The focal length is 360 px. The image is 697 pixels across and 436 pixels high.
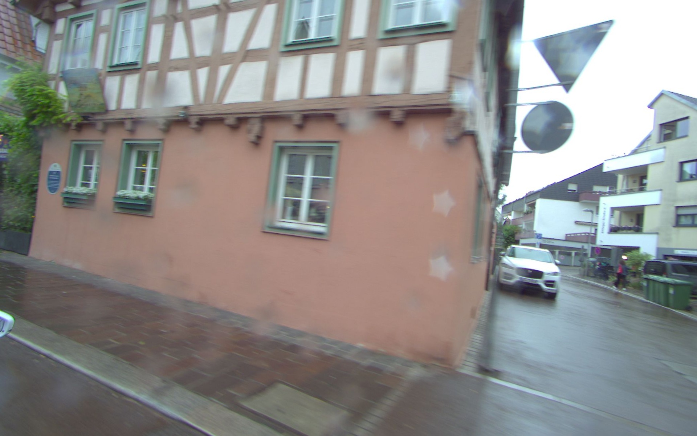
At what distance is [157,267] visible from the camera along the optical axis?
20.1 feet

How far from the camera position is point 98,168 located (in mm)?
6880

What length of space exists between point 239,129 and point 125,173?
283 cm

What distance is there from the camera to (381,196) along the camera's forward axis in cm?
464

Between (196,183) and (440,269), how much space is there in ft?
13.7

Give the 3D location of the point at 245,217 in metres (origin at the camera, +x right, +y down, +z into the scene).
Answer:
(-1.60, -0.15, 5.48)

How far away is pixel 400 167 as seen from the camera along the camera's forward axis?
455cm

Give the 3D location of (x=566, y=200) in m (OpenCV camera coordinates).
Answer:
(28.63, -3.54, 47.44)

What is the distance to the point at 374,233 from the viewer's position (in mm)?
4657

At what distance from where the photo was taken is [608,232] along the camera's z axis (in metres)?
27.4

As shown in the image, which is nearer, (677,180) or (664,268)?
(664,268)

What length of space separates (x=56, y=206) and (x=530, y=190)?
59.1 m

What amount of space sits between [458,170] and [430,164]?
1.10 ft

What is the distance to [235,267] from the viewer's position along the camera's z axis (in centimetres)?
545

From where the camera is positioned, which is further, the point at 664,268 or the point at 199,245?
the point at 664,268

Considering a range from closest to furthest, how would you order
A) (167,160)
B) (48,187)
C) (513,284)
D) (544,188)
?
1. (167,160)
2. (48,187)
3. (513,284)
4. (544,188)

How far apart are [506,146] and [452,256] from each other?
1398mm

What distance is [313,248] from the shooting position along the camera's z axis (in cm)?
498

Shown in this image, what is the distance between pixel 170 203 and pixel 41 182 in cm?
399

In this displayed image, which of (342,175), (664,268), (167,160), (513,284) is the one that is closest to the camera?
(342,175)

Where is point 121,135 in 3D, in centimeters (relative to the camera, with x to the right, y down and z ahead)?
(-430, -167, 673)

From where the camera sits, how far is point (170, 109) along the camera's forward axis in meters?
6.05
